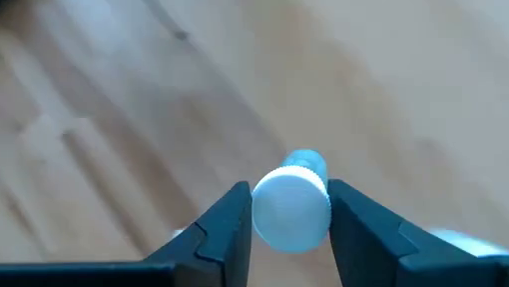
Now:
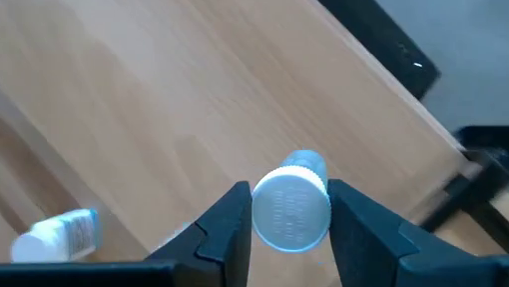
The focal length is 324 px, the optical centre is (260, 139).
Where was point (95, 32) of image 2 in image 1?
[328, 30]
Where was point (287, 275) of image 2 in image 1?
out of view
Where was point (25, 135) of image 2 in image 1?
[152, 139]
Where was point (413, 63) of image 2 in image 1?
hidden
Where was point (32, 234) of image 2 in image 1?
hidden
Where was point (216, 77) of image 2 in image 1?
[455, 81]
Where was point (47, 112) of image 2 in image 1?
[271, 103]
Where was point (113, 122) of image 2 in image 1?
[343, 118]
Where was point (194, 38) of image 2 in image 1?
[432, 43]
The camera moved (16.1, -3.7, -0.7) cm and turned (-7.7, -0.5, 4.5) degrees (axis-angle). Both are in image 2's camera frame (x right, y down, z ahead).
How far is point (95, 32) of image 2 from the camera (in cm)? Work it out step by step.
Match in image 1: (328, 30)
Lens distortion: small
With the camera's turn undone = (328, 30) rotated by (7.7, 0.5, -4.5) degrees = (324, -27)
Disparity in x = 324 − 95 = 229 px
Pixels from centre = 324 − 260 = 64 px
Depth = (focal length × move right − pixels from centre × move ahead) ÷ disparity = (324 × 16.1 − 64 × (-0.7)) ÷ 229 = (5216.4 − (-44.8)) ÷ 229 = 5261.2 ÷ 229 = 23.0 cm
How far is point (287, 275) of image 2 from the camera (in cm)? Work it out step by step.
Match in image 1: out of view, so can't triangulate
Depth ≈ 21.4 cm
